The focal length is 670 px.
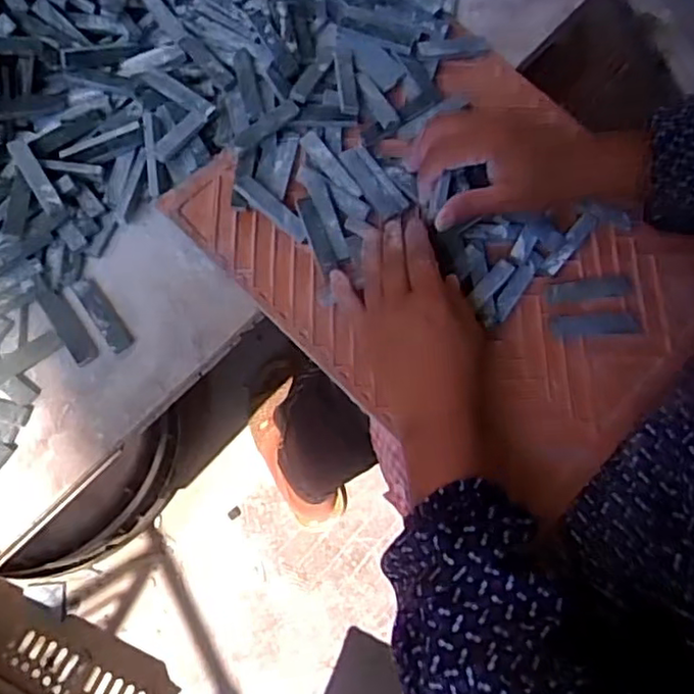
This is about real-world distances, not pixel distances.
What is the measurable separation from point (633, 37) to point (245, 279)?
2.966 ft

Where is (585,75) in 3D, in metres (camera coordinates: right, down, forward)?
(0.287, -0.327, 0.803)

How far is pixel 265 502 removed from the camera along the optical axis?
3.013 ft

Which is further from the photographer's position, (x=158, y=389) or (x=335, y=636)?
(x=335, y=636)

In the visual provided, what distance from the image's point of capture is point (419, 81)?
534 mm

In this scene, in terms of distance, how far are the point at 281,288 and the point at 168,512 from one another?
54.2cm

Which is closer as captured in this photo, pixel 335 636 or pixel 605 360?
pixel 605 360

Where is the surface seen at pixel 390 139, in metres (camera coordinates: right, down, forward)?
(0.034, -0.163, 0.524)

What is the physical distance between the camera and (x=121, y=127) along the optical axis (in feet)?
1.643

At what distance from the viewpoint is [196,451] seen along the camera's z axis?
921mm

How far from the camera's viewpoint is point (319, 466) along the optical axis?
0.705 metres

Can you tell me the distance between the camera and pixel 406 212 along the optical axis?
501 mm

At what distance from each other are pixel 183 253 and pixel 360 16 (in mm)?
247

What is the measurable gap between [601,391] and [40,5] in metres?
0.516

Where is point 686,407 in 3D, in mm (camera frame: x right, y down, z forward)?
(214, 38, 421)

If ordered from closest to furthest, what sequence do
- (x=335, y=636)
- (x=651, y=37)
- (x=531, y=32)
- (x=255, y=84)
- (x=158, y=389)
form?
1. (x=158, y=389)
2. (x=255, y=84)
3. (x=531, y=32)
4. (x=335, y=636)
5. (x=651, y=37)

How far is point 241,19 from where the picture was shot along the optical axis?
1.804 feet

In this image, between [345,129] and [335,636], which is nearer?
[345,129]

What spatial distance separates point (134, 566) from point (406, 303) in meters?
0.650

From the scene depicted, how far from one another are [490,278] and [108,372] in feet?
0.913

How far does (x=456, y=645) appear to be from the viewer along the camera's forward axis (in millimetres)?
348

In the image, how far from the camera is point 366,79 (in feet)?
1.749

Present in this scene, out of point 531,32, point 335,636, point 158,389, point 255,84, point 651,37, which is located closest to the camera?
point 158,389
